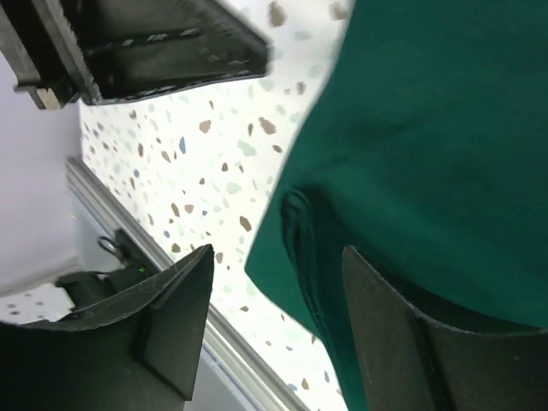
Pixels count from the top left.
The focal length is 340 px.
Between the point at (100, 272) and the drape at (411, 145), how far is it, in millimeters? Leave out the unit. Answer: 523
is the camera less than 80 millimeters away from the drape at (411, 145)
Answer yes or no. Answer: No.
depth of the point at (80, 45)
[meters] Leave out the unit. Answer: 0.134
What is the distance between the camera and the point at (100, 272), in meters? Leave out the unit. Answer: 0.533
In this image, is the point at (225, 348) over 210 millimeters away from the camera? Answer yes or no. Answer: Yes.
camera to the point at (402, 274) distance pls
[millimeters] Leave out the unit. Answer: 204
